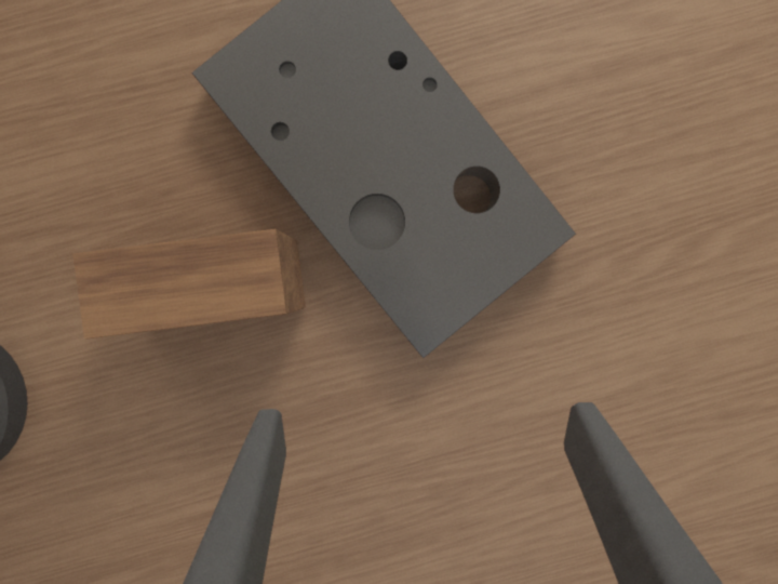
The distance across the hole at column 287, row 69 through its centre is 0.9 cm.
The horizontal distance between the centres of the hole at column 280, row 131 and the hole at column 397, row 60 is 7.4 cm.
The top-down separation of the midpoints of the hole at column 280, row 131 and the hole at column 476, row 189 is 11.1 cm.
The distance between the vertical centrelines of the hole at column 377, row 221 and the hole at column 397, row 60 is 8.8 cm.
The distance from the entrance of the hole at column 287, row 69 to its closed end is 0.4 cm.
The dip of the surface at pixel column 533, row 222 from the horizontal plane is 0°.
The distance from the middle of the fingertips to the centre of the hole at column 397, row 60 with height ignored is 15.3 cm.
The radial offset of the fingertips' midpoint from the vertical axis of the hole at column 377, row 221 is 6.7 cm.
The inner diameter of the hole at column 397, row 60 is 1.1 cm.
